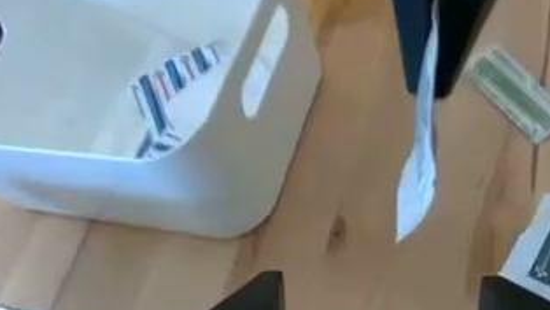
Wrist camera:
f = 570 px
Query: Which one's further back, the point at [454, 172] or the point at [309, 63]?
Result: The point at [309, 63]
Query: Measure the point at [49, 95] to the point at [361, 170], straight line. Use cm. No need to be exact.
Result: 21 centimetres
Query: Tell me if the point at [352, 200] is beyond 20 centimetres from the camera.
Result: Yes
